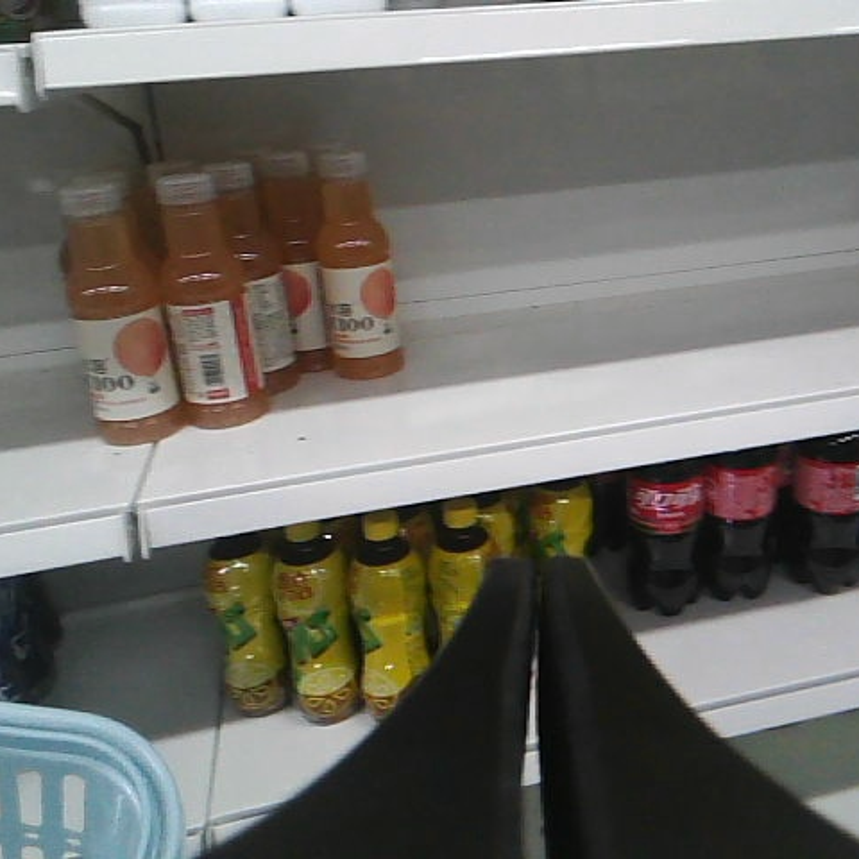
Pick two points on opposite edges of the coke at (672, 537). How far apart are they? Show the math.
Real size ~ 6.3 cm
Edges: (632, 537), (695, 537)
Size in pixels = 695 - 632 = 63 px
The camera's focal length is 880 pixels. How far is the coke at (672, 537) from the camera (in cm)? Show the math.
Distance from the camera = focal length * real size / size in pixels = 880 * 6.3 / 63 = 88.0 cm
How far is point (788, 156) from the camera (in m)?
0.996
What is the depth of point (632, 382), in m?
0.767
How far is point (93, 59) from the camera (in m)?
0.492
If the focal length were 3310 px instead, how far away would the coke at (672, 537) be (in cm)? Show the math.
Distance from the camera = focal length * real size / size in pixels = 3310 * 6.3 / 63 = 331.0 cm
